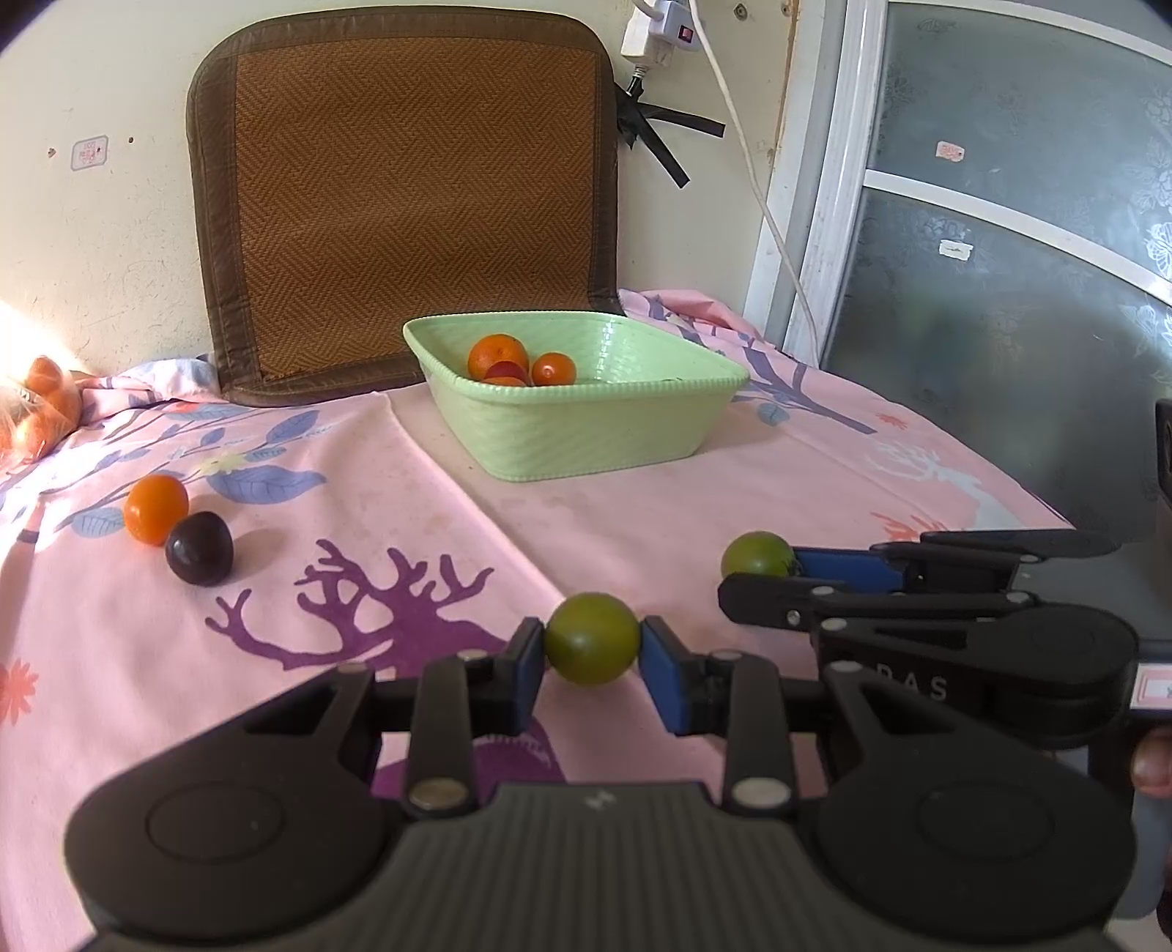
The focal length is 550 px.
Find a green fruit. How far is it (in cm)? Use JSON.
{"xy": [592, 633], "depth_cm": 14.4}
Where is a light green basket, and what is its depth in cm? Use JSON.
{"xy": [649, 395], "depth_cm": 25.5}
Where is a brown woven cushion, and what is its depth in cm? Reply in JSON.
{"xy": [388, 166], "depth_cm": 35.9}
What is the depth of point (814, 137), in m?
0.55
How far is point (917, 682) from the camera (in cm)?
10.8
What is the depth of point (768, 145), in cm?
57.8
